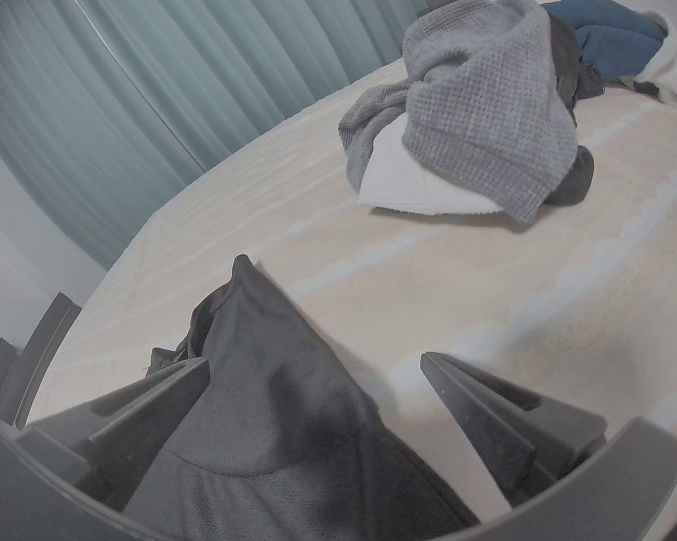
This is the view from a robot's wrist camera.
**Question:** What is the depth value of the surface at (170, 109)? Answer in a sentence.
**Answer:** From the viewpoint of this photo, the surface at (170, 109) is 914 mm away.

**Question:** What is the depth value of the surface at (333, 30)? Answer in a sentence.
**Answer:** From the viewpoint of this photo, the surface at (333, 30) is 811 mm away.

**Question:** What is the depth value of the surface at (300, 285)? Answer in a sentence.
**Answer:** From the viewpoint of this photo, the surface at (300, 285) is 165 mm away.

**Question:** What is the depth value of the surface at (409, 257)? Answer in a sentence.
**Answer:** From the viewpoint of this photo, the surface at (409, 257) is 141 mm away.

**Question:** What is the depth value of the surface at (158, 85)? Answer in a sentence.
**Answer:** From the viewpoint of this photo, the surface at (158, 85) is 803 mm away.

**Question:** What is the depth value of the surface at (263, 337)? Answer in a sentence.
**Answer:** From the viewpoint of this photo, the surface at (263, 337) is 137 mm away.

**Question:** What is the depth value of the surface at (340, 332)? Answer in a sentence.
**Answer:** From the viewpoint of this photo, the surface at (340, 332) is 130 mm away.

